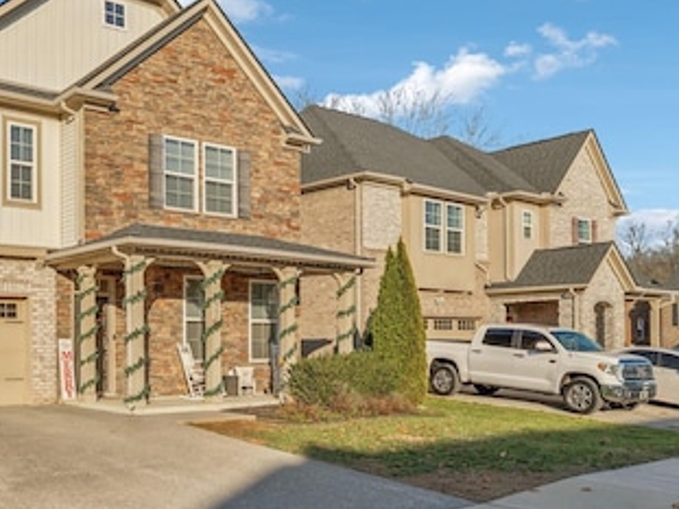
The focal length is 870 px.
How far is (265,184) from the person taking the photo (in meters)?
21.0

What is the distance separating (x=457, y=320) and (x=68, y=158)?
16.3 meters

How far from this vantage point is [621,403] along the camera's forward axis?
21.3 m

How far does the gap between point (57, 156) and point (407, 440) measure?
30.5ft

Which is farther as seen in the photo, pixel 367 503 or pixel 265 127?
pixel 265 127

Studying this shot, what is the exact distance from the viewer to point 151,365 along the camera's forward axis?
59.9ft

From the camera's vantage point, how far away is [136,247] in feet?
50.5

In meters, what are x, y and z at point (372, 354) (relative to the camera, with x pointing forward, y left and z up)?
(17.61, -0.63, -2.02)

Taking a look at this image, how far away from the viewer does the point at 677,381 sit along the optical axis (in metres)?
24.0

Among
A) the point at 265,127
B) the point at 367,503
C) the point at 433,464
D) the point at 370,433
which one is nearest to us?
the point at 367,503

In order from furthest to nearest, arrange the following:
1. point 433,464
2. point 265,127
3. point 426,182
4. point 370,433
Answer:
point 426,182
point 265,127
point 370,433
point 433,464

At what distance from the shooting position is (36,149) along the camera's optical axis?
17240 mm

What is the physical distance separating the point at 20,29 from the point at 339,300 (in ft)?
33.7

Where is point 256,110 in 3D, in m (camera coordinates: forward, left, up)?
(20.92, 2.00, 3.42)

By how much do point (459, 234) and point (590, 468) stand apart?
58.4 ft

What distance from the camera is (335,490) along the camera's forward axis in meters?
9.98

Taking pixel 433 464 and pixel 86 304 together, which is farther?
pixel 86 304

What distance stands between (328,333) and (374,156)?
602 cm

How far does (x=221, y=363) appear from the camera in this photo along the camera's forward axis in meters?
19.0

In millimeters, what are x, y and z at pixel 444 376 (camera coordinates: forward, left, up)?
(23475, -2715, -3248)

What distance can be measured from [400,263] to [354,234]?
255 inches

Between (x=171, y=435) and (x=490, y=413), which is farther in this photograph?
(x=490, y=413)

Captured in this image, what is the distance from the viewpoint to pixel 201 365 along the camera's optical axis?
19.1m
